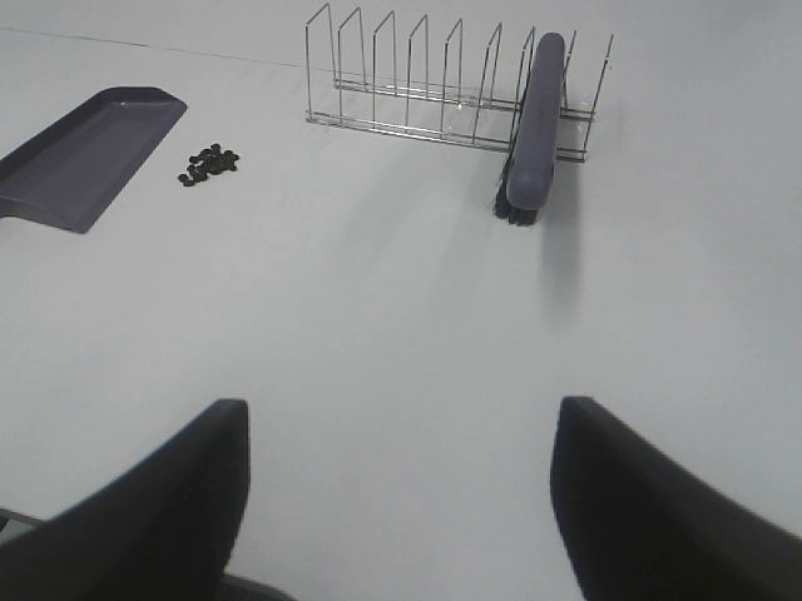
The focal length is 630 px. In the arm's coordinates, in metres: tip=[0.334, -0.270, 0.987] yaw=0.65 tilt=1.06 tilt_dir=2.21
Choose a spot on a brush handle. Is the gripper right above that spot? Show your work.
Brush handle: at (533, 157)
Spot straight below the gripper: below the image
Gap right in the image ≈ 0.101 m
Gap up in the image ≈ 0.289 m
Image right, in the arm's axes = (cos(yaw), sin(yaw)) = (cos(0.65), sin(0.65)) = (0.796, 0.605)
Image up, in the arm's axes = (-sin(yaw), cos(yaw)) = (-0.605, 0.796)
Move = gap right × image right + gap up × image up = 0.101 × (0.796, 0.605) + 0.289 × (-0.605, 0.796) = (-0.094, 0.291) m
Goal = tip + move = (0.334, -0.270) + (-0.094, 0.291) = (0.240, 0.021) m
Distance to move = √((-0.094)² + 0.291²) = 0.306 m
Lined up (within 0.02 m)? 0.306 ≥ 0.02, so no
